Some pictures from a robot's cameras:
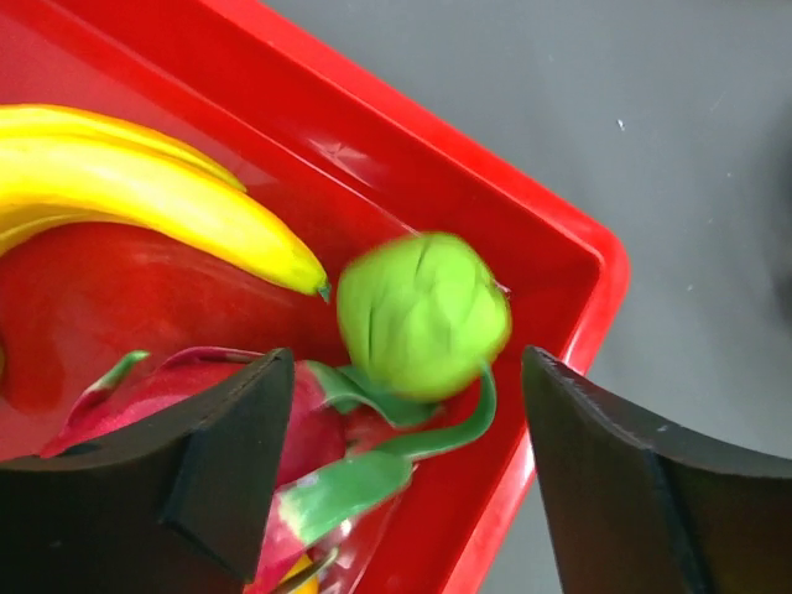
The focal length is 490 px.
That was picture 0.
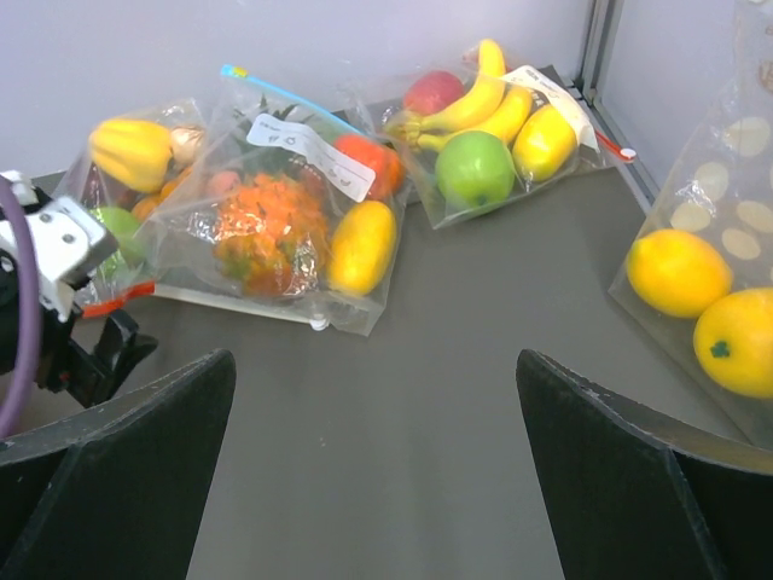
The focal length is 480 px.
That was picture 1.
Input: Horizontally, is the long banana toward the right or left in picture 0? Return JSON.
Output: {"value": "left"}
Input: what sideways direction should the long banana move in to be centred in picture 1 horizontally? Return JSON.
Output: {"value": "left"}
